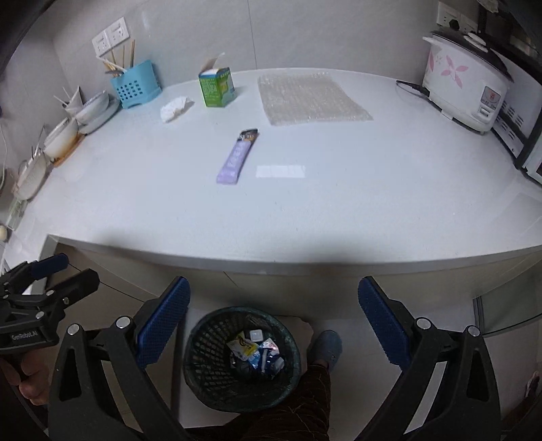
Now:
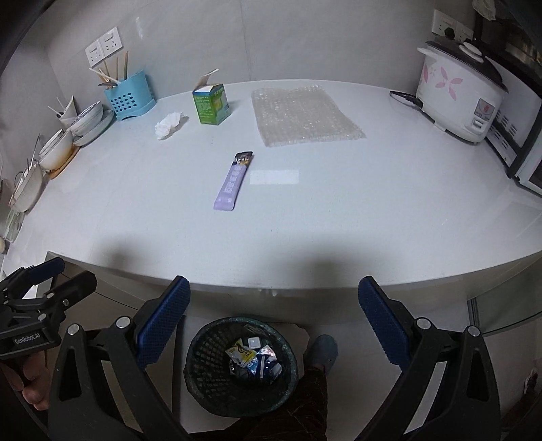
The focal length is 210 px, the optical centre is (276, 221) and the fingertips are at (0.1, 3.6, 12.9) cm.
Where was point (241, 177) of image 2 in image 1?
[246, 152]
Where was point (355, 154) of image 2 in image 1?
[362, 134]
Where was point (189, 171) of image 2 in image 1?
[193, 149]
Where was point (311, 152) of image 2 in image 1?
[317, 131]
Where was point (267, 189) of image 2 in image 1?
[271, 164]
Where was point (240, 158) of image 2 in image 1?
[245, 135]
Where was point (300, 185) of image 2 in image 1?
[306, 161]
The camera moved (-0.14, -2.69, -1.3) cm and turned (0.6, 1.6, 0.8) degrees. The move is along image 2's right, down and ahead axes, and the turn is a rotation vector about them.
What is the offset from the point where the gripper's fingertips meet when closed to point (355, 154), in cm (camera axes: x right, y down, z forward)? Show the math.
Same point in image 1: (362, 134)
Lens distortion: too large to triangulate
Estimated depth ≈ 29.8 cm
Right of the camera ≈ 12.3 cm
Down from the camera ≈ -10.4 cm
From the fingertips = (right, down, depth) − fingertips = (12.3, -10.4, 29.8) − (0.1, 3.6, 12.9) = (12.2, -14.0, 16.9) cm
Would closing now pinch that exact spot? no
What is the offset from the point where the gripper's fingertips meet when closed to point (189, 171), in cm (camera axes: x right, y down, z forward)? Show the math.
Same point in image 1: (193, 149)
Lens distortion: too large to triangulate
Estimated depth ≈ 29.9 cm
Right of the camera ≈ -13.5 cm
Down from the camera ≈ -7.7 cm
From the fingertips = (right, down, depth) − fingertips = (-13.5, -7.7, 29.9) − (0.1, 3.6, 12.9) = (-13.6, -11.3, 17.0) cm
Would closing now pinch that exact spot? no
